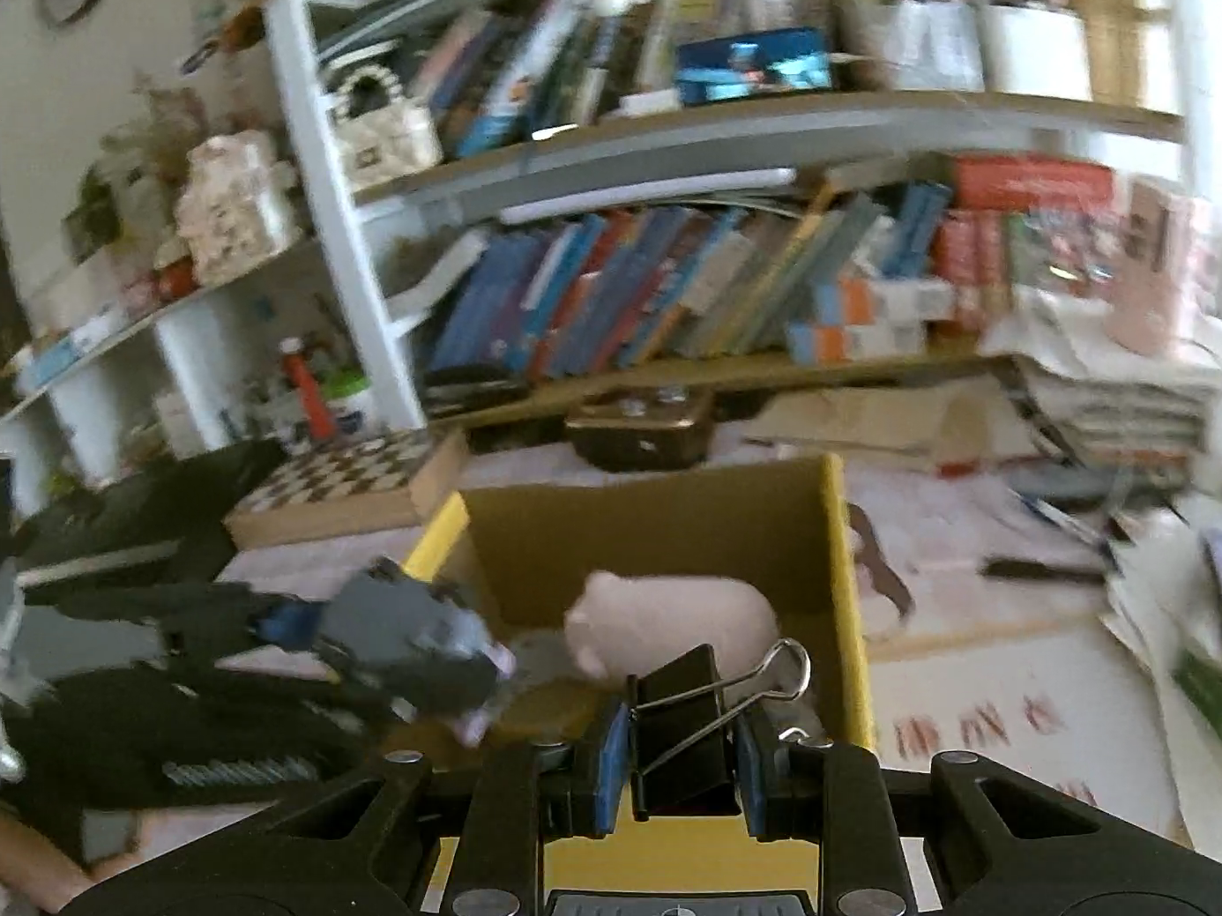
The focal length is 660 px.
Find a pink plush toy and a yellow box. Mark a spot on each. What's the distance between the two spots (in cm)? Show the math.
Pink plush toy: at (627, 628), depth ≈ 31.4 cm
Yellow box: at (769, 524), depth ≈ 38.8 cm
Gap across the image ≈ 9.4 cm
Depth gap = 38.8 − 31.4 = 7.4 cm
Distance = √(gap across the image² + depth gap²) = √(9.4² + 7.4²) = 12.0 cm
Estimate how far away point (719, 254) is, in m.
0.675
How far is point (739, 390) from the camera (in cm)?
70.7
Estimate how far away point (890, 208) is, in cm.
64.1
